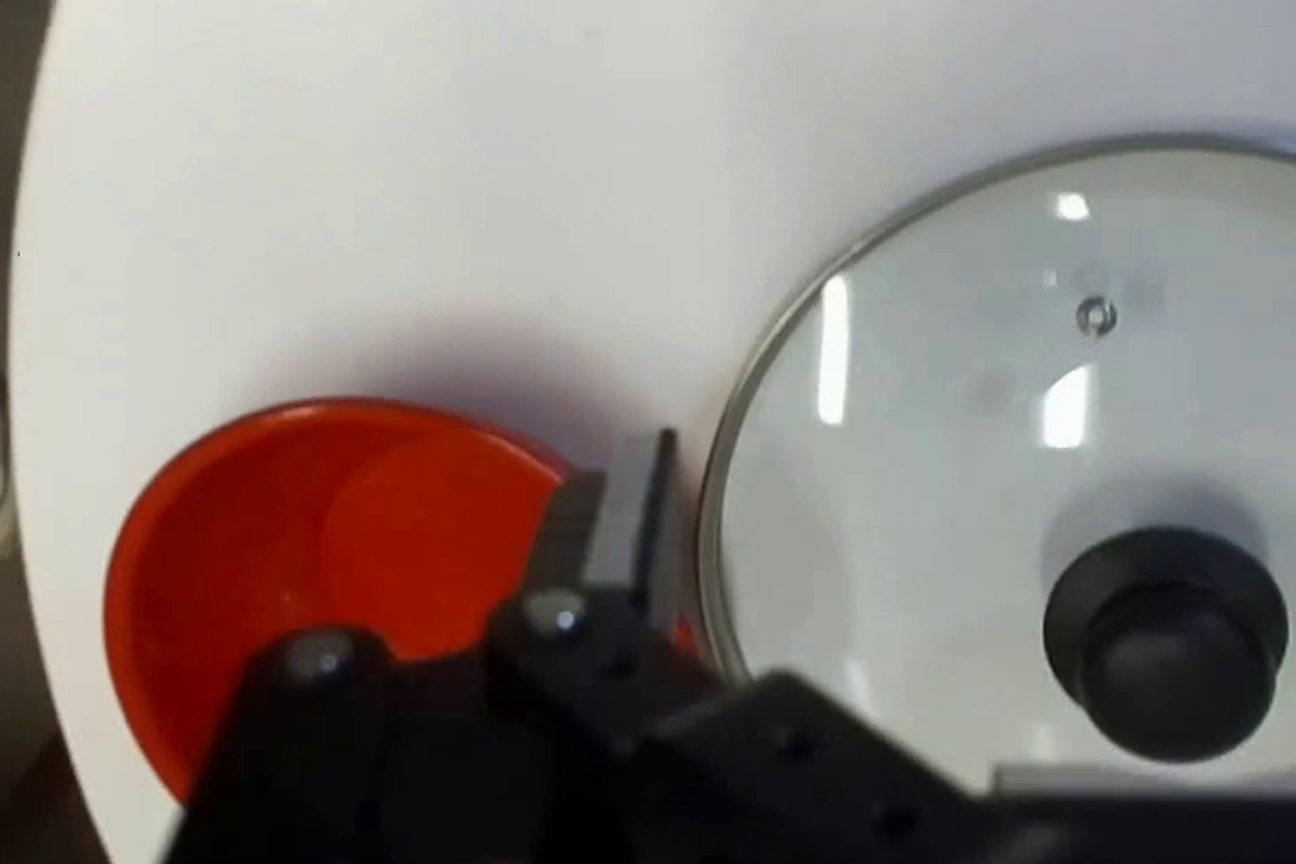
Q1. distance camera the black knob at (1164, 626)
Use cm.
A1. I'd estimate 31.5 centimeters.

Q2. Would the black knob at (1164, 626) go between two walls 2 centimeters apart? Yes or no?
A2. no

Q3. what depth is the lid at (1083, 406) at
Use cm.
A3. Looks like 35.4 centimeters.

